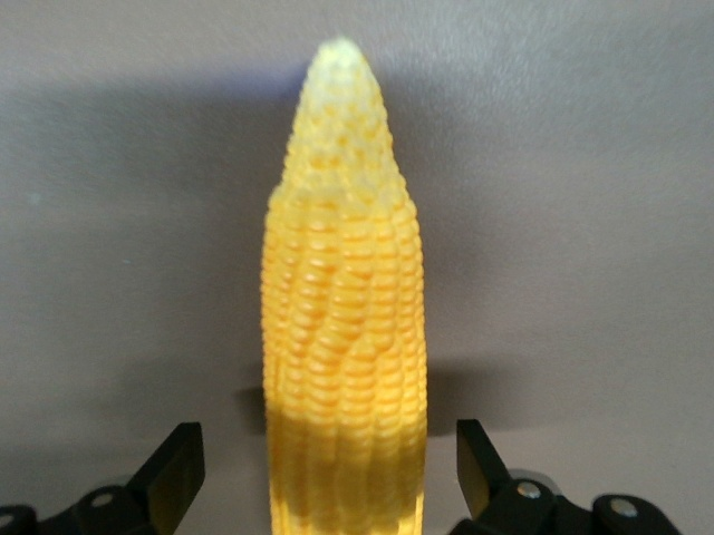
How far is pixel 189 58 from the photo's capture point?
11.0cm

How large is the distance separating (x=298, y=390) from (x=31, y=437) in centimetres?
11.7

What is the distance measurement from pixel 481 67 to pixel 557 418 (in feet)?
0.395

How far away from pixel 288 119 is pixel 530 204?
0.072m

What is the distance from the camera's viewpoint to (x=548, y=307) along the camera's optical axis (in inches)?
5.39

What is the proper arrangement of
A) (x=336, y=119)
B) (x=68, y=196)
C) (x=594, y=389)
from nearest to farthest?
(x=336, y=119), (x=68, y=196), (x=594, y=389)

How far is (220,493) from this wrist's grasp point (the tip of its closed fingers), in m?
0.051

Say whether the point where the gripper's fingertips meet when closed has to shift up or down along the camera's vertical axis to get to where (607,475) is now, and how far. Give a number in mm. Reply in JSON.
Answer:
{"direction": "down", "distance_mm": 19}

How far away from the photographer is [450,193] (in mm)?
123

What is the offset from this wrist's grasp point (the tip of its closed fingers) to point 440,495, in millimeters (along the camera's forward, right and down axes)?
(2, 42, 28)

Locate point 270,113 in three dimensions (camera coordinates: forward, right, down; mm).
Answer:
(115, -24, -42)

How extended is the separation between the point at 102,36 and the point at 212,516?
0.554 feet

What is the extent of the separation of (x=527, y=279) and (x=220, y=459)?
0.126 meters

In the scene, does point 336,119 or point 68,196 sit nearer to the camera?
point 336,119

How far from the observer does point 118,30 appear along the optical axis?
0.108 metres

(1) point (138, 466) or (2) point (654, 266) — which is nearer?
(2) point (654, 266)

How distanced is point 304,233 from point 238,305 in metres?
0.049

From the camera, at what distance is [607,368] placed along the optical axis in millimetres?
146

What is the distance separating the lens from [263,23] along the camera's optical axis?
107 mm

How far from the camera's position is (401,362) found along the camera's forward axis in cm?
10.9

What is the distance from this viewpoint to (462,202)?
0.408ft

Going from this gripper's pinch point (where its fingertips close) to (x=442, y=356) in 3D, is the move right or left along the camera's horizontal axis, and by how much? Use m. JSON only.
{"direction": "right", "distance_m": 0.038}

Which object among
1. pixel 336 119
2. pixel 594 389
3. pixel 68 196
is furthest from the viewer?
pixel 594 389

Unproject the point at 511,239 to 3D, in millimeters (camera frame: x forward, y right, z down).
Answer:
(128, 45, -9)

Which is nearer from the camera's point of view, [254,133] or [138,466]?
[254,133]

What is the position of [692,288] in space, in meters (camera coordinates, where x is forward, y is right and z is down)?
(0.135, 0.105, 0.006)

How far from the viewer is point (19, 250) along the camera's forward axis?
12.9 cm
